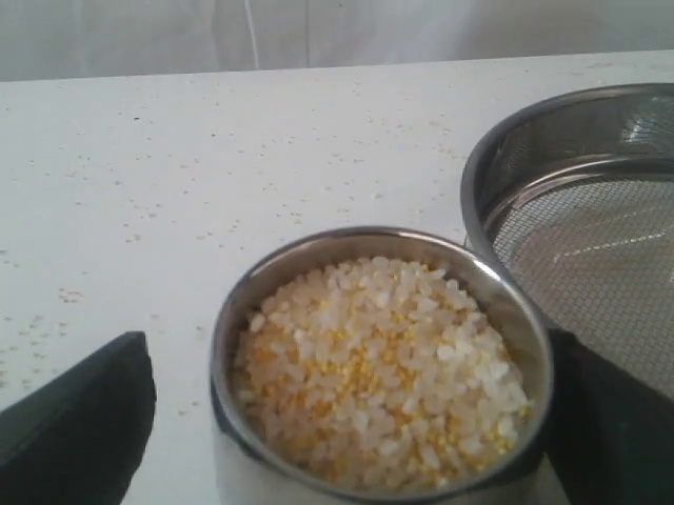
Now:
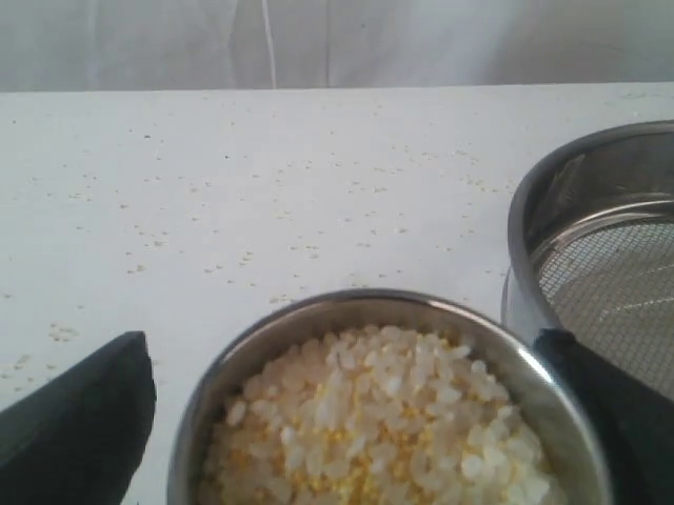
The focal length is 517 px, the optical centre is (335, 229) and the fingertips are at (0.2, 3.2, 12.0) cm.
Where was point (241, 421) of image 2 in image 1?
[261, 328]
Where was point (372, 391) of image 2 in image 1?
[365, 304]
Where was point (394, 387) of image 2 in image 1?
[383, 300]
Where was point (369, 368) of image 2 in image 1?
[362, 288]
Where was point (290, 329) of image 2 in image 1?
[297, 261]
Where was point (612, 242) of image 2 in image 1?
[566, 199]
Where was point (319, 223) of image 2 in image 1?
[302, 192]
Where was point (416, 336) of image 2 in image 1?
[401, 263]
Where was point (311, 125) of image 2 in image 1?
[293, 102]
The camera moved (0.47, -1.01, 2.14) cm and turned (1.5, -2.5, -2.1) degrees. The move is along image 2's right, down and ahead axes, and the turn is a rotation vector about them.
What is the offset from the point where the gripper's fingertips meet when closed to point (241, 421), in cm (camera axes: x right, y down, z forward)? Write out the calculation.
Match in image 1: (261, 328)
Lens distortion: small
Corrected for the turn = (261, 328) rotated by (-1.5, 2.5, 2.1) degrees = (280, 339)
Shift in y = 339 − 421 = -82 px
Pixels from centre = 339 − 229 = 110 px
Depth = (focal length × move down − pixels from centre × move ahead) / shift = (517 × (-1.01) − 110 × 2.14) / (-82) = (-522.17 − 235.4) / (-82) = -757.57 / (-82) = 9.2 cm
Right of the camera = (x − centre x) × depth / focal length = (241 − 335) × 9.2 / 517 = -1.7 cm
Down from the camera = (y − centre y) × depth / focal length = (421 − 229) × 9.2 / 517 = 3.4 cm
From the fingertips = (right, down, depth) − fingertips = (-1.7, 3.4, 9.2) − (0.2, 3.2, 12.0) = (-1.9, 0.2, -2.8) cm
Would the fingertips close on that exact spot? maybe
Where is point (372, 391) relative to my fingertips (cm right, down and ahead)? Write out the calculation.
Match in image 1: (365, 304)
Lens distortion: small
Corrected for the turn = (365, 304) rotated by (-1.5, 2.5, 2.1) degrees = (385, 320)
Shift in y = 320 − 391 = -71 px
Pixels from centre = 320 − 229 = 91 px
Depth = (focal length × move down − pixels from centre × move ahead) / shift = (517 × (-1.01) − 91 × 2.14) / (-71) = (-522.17 − 194.74) / (-71) = -716.91 / (-71) = 10.1 cm
Right of the camera = (x − centre x) × depth / focal length = (372 − 335) × 10.1 / 517 = 0.7 cm
Down from the camera = (y − centre y) × depth / focal length = (391 − 229) × 10.1 / 517 = 3.2 cm
From the fingertips = (right, down, depth) − fingertips = (0.7, 3.2, 10.1) − (0.2, 3.2, 12.0) = (0.5, 0.0, -1.9) cm
Would the fingertips close on that exact spot? yes
